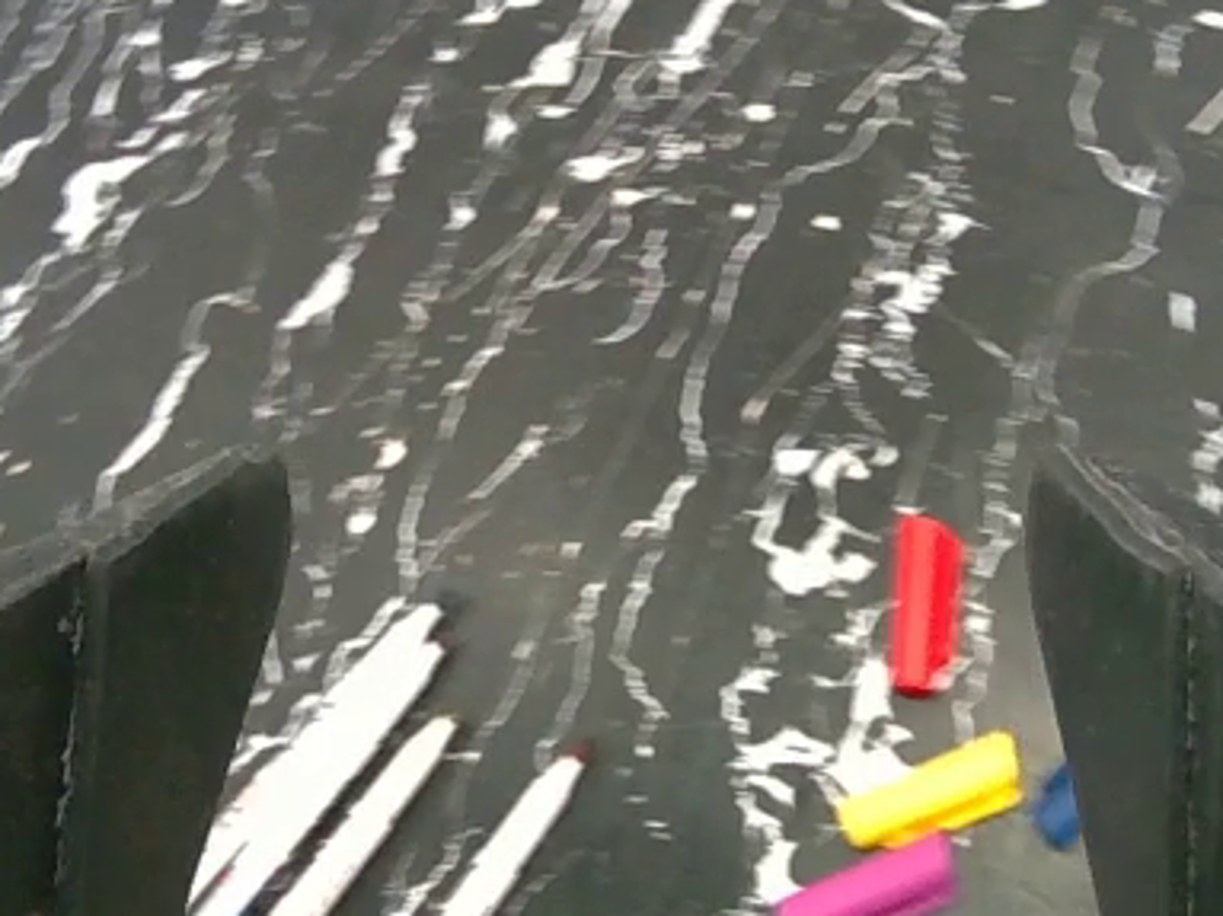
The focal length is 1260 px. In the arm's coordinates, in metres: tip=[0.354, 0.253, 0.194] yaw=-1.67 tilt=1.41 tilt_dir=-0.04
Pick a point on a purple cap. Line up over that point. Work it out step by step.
Purple cap: at (866, 885)
Where the gripper would land: (914, 753)
Error right in the image: about -0.012 m
Error up in the image: about -0.029 m
Image right, in the arm's axes = (cos(yaw), sin(yaw)) = (cos(-1.67), sin(-1.67)) = (-0.099, -0.995)
Image up, in the arm's axes = (-sin(yaw), cos(yaw)) = (0.995, -0.099)
Move = error right * image right + error up * image up = -0.012 * (-0.099, -0.995) + (-0.029) * (0.995, -0.099) = (-0.028, 0.015) m
Target = tip + move = (0.354, 0.253) + (-0.028, 0.015) = (0.326, 0.268) m
Length of the move = sqrt((-0.028)^2 + 0.015^2) = 0.032 m
Lined up to begin with (within 0.02 m)? 0.032 >= 0.02, so no
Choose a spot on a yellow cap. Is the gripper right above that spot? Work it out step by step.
Yellow cap: at (930, 789)
Where the gripper would land: (914, 753)
Error right in the image: about 0.004 m
Error up in the image: about -0.011 m
Image right, in the arm's axes = (cos(yaw), sin(yaw)) = (cos(-1.67), sin(-1.67)) = (-0.099, -0.995)
Image up, in the arm's axes = (-sin(yaw), cos(yaw)) = (0.995, -0.099)
Move = error right * image right + error up * image up = 0.004 * (-0.099, -0.995) + (-0.011) * (0.995, -0.099) = (-0.011, -0.003) m
Target = tip + move = (0.354, 0.253) + (-0.011, -0.003) = (0.343, 0.250) m
Length of the move = sqrt((-0.011)^2 + (-0.003)^2) = 0.011 m
Lined up (within 0.02 m)? 0.011 < 0.02, so yes
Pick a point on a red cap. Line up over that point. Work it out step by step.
Red cap: at (921, 598)
Where the gripper would land: (914, 753)
Error right in the image: about 0.006 m
Error up in the image: about 0.033 m
Image right, in the arm's axes = (cos(yaw), sin(yaw)) = (cos(-1.67), sin(-1.67)) = (-0.099, -0.995)
Image up, in the arm's axes = (-sin(yaw), cos(yaw)) = (0.995, -0.099)
Move = error right * image right + error up * image up = 0.006 * (-0.099, -0.995) + 0.033 * (0.995, -0.099) = (0.032, -0.009) m
Target = tip + move = (0.354, 0.253) + (0.032, -0.009) = (0.386, 0.244) m
Length of the move = sqrt(0.032^2 + (-0.009)^2) = 0.033 m
Lined up to begin with (within 0.02 m)? 0.033 >= 0.02, so no
